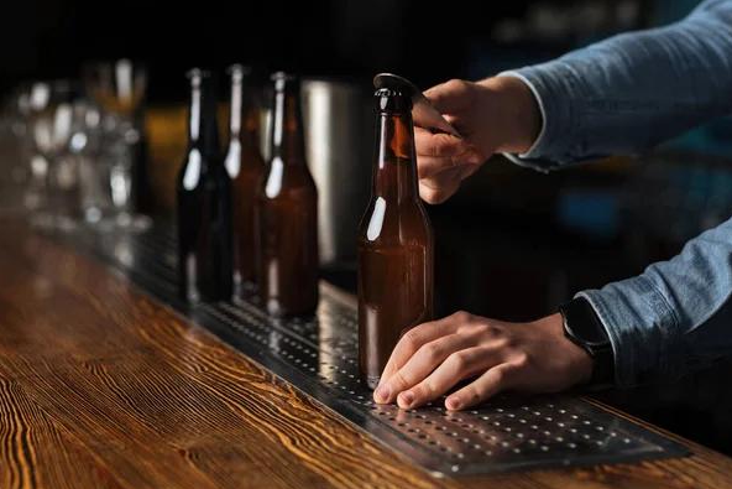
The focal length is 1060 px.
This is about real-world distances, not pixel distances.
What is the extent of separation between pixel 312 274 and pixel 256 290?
7.2 inches

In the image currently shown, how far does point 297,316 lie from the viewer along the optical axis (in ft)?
4.21

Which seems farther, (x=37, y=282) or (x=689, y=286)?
(x=37, y=282)

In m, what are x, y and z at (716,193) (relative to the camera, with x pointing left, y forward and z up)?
(-0.98, 2.97, 0.14)

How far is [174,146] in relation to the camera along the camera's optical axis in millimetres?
3204

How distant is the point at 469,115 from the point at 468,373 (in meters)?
0.37

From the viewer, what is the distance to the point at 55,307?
1389 millimetres

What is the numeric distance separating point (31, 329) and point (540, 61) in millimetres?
2842

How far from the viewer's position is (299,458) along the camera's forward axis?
0.79m

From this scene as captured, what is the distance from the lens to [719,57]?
1.33 m

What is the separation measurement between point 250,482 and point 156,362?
39cm

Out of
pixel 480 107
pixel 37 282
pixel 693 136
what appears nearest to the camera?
pixel 480 107

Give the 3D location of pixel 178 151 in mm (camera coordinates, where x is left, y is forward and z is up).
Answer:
(555, 3153, 275)

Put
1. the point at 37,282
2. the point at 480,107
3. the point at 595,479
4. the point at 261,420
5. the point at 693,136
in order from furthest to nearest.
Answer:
1. the point at 693,136
2. the point at 37,282
3. the point at 480,107
4. the point at 261,420
5. the point at 595,479

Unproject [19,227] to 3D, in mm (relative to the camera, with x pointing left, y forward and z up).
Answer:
(679, 2085, 34)

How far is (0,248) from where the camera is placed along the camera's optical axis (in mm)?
1858

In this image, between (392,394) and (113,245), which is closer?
(392,394)

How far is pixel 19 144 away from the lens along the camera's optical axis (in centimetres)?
236

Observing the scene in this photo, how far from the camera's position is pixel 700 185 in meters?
3.26

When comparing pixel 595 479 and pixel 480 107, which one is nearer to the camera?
pixel 595 479

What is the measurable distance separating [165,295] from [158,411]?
0.53 meters

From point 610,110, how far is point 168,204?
138 centimetres

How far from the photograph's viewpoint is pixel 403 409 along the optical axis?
0.90 meters
